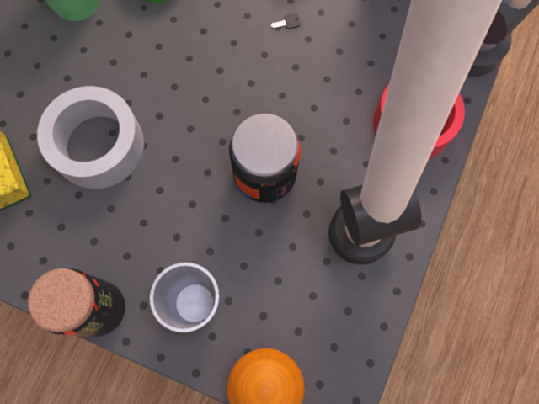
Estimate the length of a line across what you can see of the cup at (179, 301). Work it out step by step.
Real size ≈ 6.7 cm
Endpoints: (159, 322), (209, 272)
Size in pixels = √((209 - 159)² + (322 - 272)²) = 71 px
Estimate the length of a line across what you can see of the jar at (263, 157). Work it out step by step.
Real size ≈ 7.1 cm
Endpoints: (230, 157), (299, 157)
Size in pixels = 299 - 230 = 69 px
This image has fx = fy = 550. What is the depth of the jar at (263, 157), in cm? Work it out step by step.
Depth = focal length · real size / size in pixels = 550 · 7.1 / 69 = 56.6 cm
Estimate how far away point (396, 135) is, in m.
0.373
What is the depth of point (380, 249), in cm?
60.7
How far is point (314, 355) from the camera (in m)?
0.612
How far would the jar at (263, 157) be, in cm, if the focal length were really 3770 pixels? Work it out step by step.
Depth = focal length · real size / size in pixels = 3770 · 7.1 / 69 = 387.9 cm
